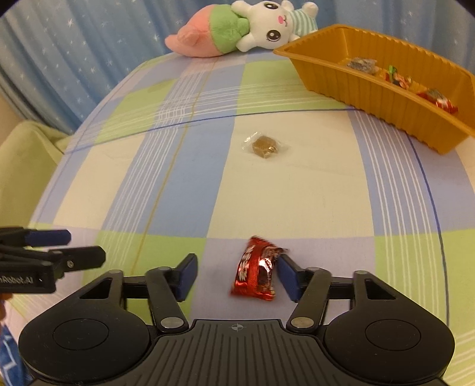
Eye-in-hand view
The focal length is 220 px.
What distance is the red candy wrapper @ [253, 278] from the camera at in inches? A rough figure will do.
6 in
